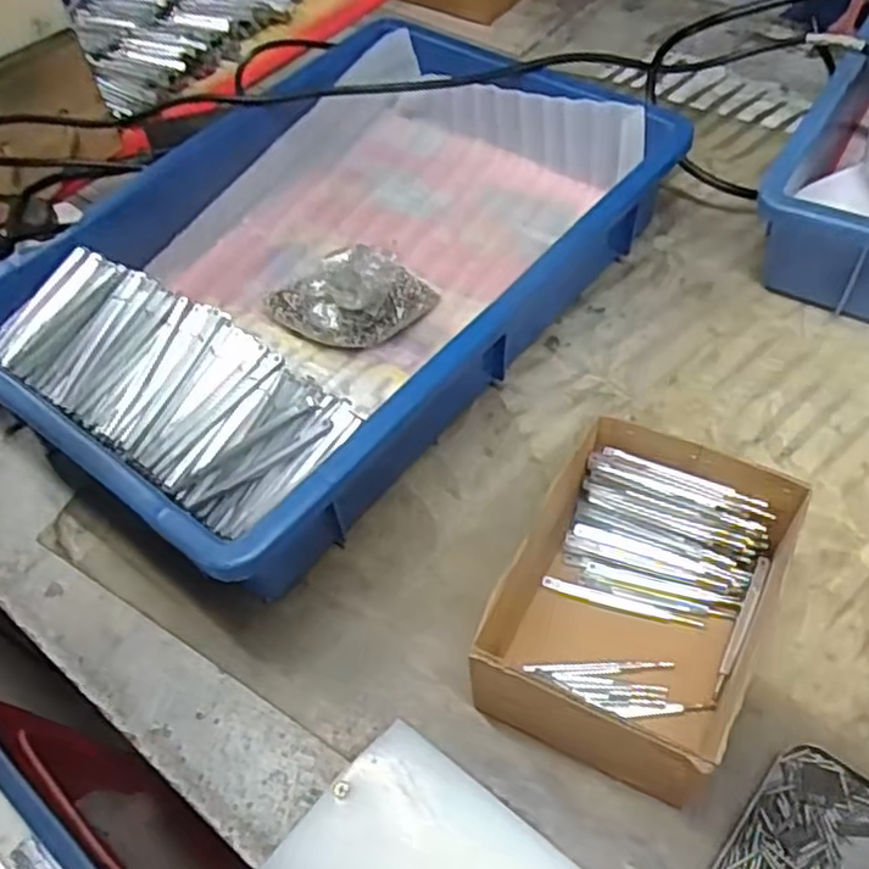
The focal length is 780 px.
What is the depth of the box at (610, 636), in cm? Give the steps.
Endpoints: (694, 443), (575, 760)
Actual span: about 16.5 cm
Span in the image = sqrt((694 - 575)^2 + (760 - 443)^2) = 339 px
Depth = focal length * actual span / span in the image = 780 * 16.5 / 339 = 38.0 cm
